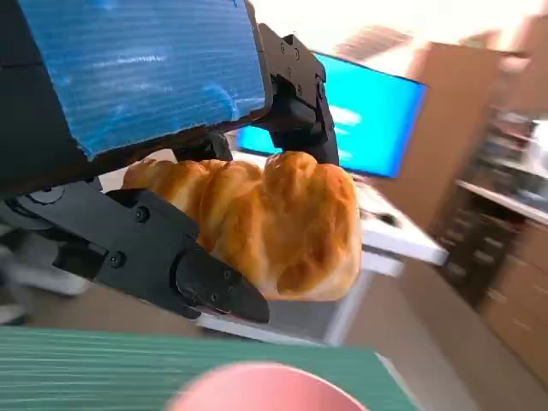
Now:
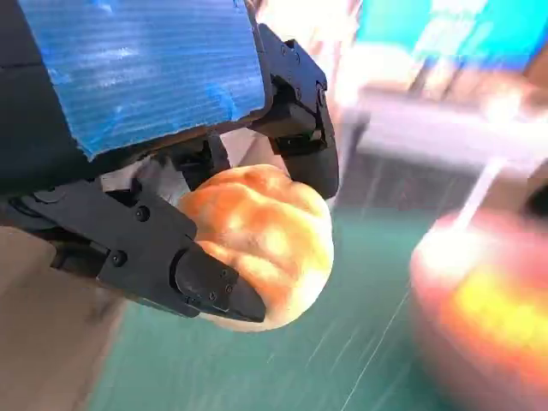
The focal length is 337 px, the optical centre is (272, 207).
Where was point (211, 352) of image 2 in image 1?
out of view
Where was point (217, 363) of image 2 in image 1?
out of view
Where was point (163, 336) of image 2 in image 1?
out of view
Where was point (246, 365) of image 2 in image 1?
out of view
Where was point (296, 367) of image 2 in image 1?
out of view
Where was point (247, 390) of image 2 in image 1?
out of view
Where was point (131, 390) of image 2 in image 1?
out of view
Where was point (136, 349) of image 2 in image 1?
out of view
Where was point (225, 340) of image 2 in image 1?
out of view
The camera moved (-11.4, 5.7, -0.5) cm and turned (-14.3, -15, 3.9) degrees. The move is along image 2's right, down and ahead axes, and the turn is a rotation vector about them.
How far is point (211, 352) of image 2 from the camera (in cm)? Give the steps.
In image 1: out of view, so can't triangulate
Estimated depth ~ 27.1 cm
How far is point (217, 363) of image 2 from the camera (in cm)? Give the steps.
In image 1: out of view, so can't triangulate
Estimated depth ~ 26.4 cm
